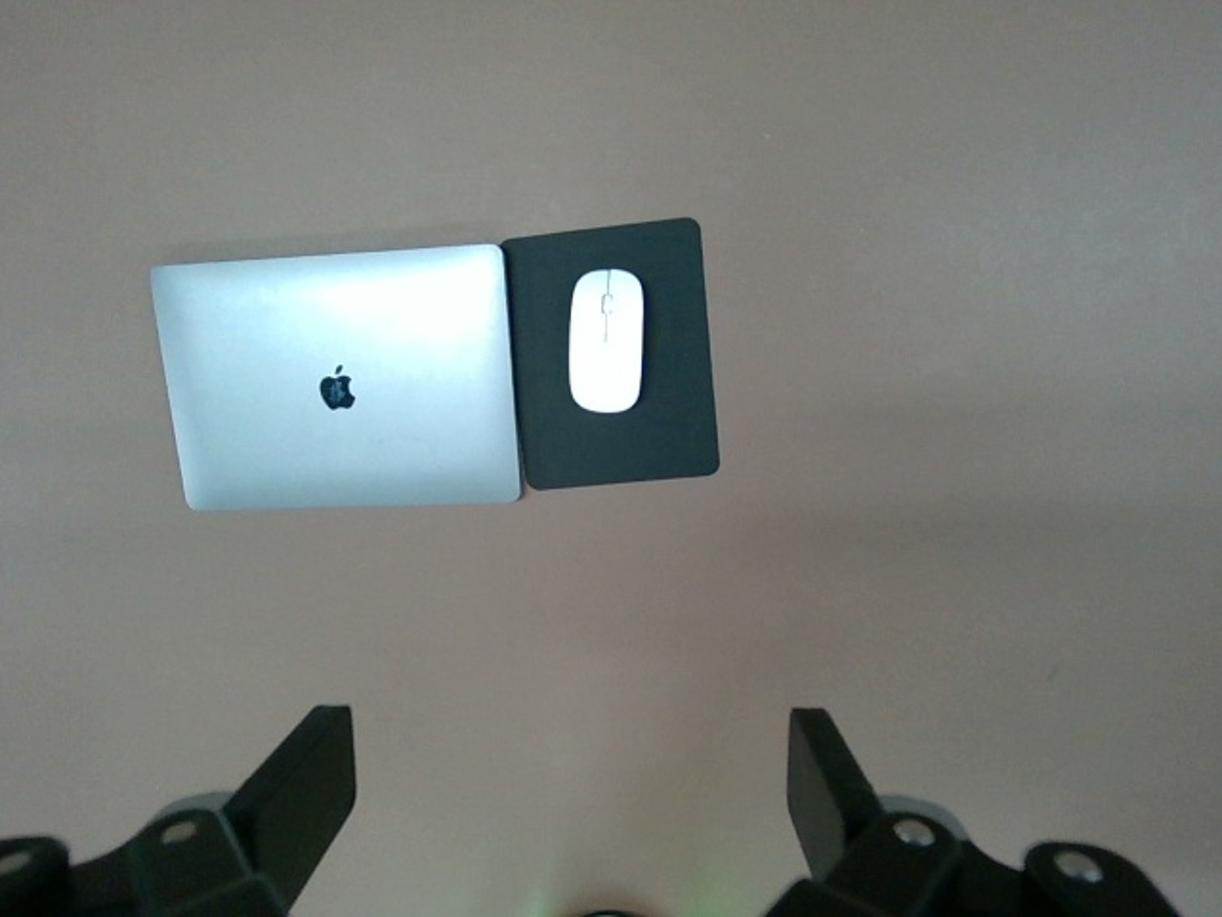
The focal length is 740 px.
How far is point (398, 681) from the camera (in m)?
0.675
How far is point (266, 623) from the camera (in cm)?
67.4
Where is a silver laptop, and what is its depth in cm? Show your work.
Location: (337, 381)
Edges: (168, 394), (511, 372)
Size in pixels = sqrt((511 - 168)^2 + (394 - 372)^2) = 344 px
Real size ≈ 30.2 cm
Distance = focal length * real size / size in pixels = 740 * 30.2 / 344 = 65.0 cm
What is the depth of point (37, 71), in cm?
59.8
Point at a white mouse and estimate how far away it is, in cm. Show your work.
Location: (608, 297)
Edges: (606, 270), (606, 411)
Size in pixels = 411 - 270 = 141 px
Real size ≈ 11.2 cm
Distance = focal length * real size / size in pixels = 740 * 11.2 / 141 = 58.8 cm
